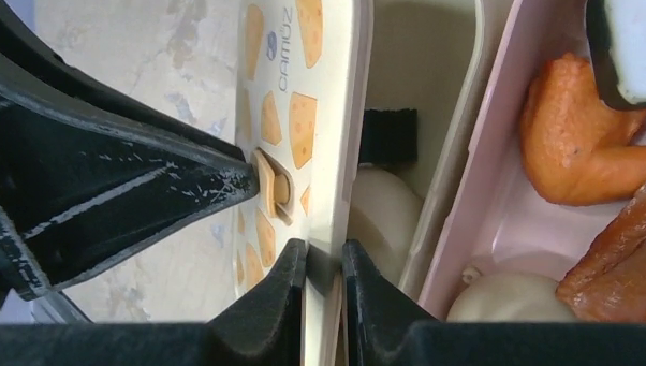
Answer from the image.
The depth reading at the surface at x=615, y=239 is 13.8 cm.
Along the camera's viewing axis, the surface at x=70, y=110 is 13.5 cm out.
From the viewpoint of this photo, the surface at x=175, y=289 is 37.1 cm away.
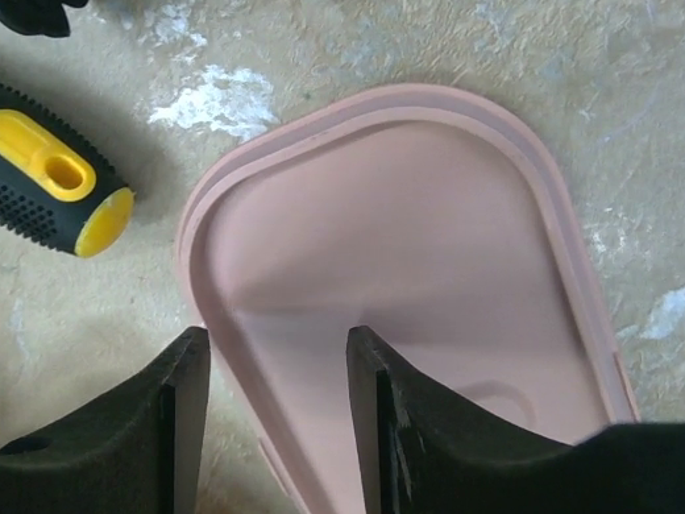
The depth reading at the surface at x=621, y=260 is 14.4 cm.
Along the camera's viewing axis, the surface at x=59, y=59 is 13.7 cm out.
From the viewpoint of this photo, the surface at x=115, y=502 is 6.1 cm away.
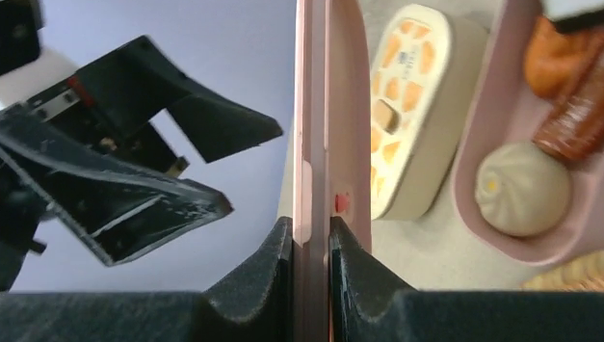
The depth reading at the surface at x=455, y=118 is 31.7 cm.
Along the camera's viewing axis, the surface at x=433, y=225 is 36.5 cm out.
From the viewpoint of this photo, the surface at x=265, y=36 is 77.9 cm away.
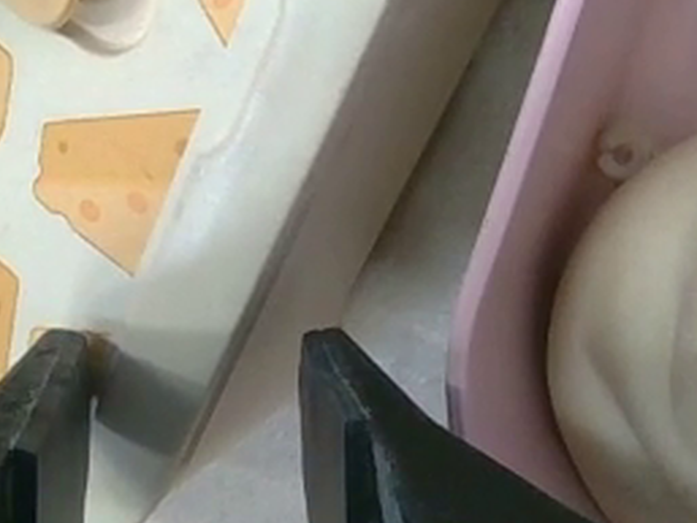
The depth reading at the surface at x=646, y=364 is 12.5 cm.
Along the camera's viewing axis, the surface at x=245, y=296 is 13.6 cm out.
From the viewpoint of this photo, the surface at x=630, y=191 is 12.9 cm away.
